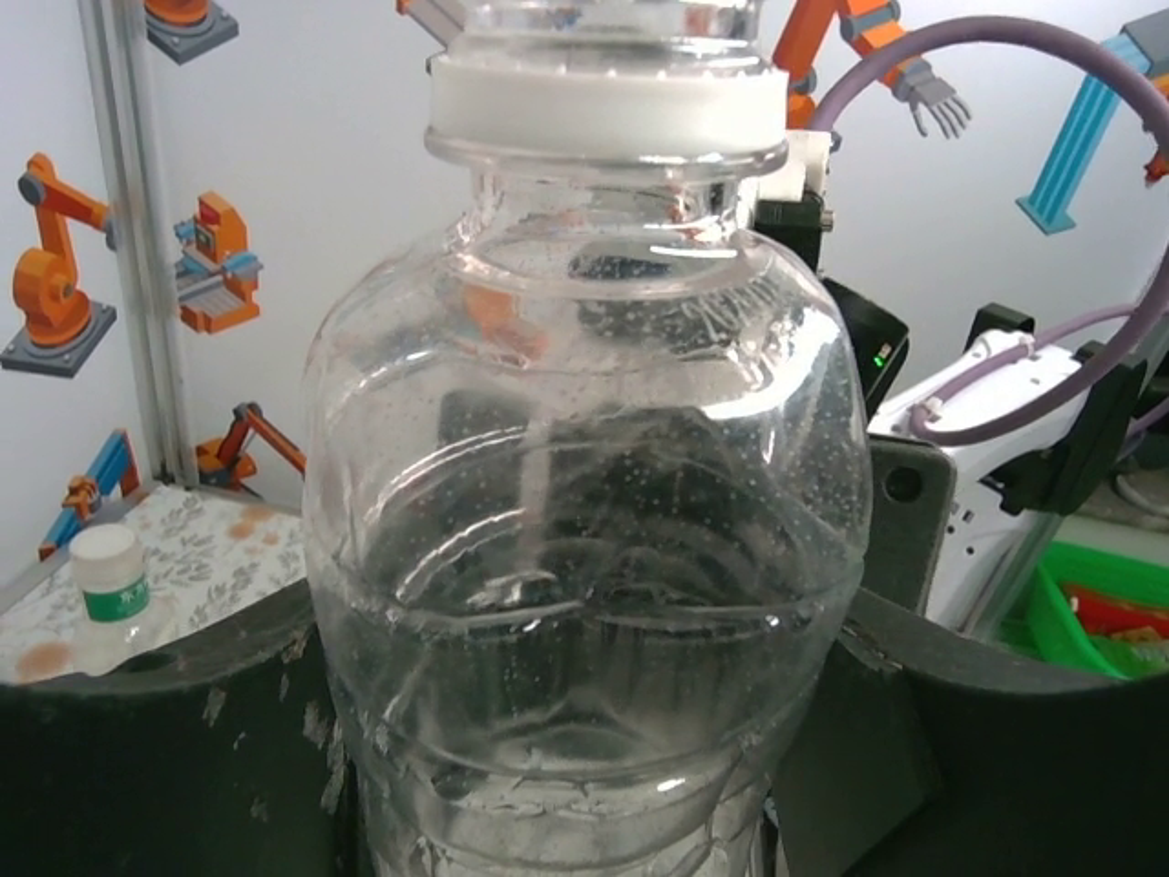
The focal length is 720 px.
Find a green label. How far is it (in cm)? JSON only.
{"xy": [123, 603], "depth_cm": 49.1}
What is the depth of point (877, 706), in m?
0.079
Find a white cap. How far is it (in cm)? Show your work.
Location: (106, 561)
Opposite edges: (106, 525), (106, 591)
Size in the image = 591 - 525 = 66 px
Physical size ≈ 4.5 cm
Distance = focal length · physical size / size in the image = 720 · 4.5 / 66 = 49.1 cm
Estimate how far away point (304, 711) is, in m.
0.090
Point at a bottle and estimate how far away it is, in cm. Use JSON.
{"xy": [587, 488], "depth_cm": 8.2}
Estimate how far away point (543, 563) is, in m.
0.084
